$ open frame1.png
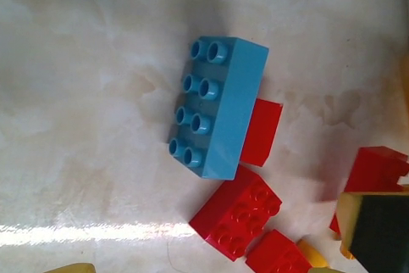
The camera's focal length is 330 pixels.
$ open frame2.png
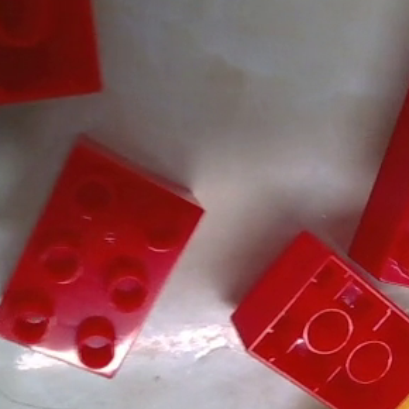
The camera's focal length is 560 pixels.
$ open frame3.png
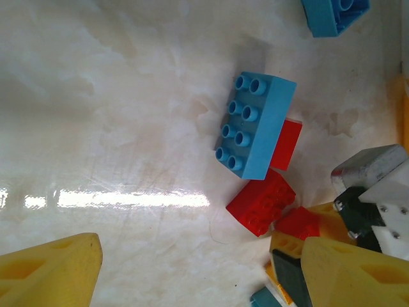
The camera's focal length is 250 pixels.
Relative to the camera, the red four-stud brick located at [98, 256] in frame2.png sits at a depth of 12.3cm.
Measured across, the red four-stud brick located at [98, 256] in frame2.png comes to 3.1cm.
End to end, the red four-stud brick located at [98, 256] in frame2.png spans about 4.7cm.
